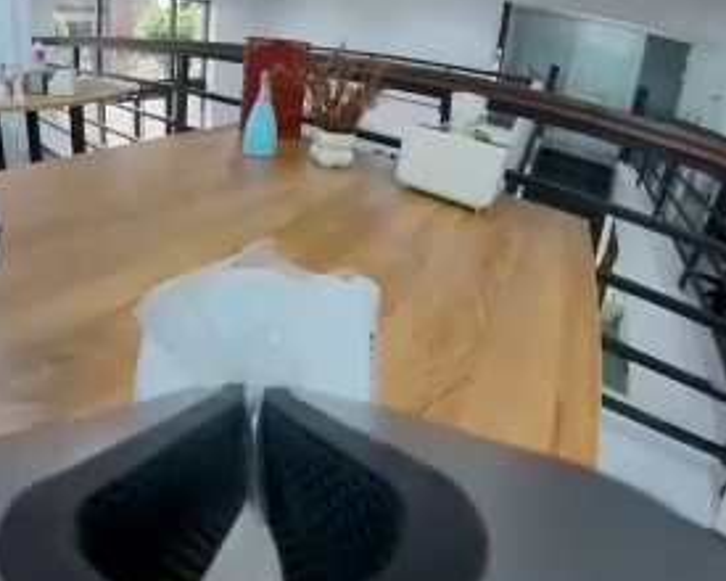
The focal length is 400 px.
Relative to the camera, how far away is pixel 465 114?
781 millimetres

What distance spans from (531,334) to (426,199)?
16.03 inches

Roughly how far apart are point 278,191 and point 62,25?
19.617 feet

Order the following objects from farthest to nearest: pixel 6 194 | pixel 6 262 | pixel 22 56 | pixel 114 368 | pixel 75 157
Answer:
pixel 22 56, pixel 75 157, pixel 6 194, pixel 6 262, pixel 114 368

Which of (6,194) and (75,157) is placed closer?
(6,194)

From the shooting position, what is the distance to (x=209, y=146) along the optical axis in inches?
34.53

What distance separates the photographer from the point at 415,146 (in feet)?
2.65

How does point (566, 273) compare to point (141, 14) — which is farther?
point (141, 14)

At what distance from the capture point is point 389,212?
2.446 ft

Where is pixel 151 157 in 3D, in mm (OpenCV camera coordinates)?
(-460, -284, 757)

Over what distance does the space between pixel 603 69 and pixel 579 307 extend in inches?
280.39

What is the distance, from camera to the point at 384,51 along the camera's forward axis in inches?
240.13

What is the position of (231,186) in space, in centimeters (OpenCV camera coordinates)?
(-24.7, -19.4, 71.0)

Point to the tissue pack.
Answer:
(257, 318)

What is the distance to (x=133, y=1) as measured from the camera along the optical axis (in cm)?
420.3

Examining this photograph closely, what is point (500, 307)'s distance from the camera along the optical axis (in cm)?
55.7

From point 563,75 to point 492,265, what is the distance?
7.04m

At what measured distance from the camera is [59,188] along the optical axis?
0.56m
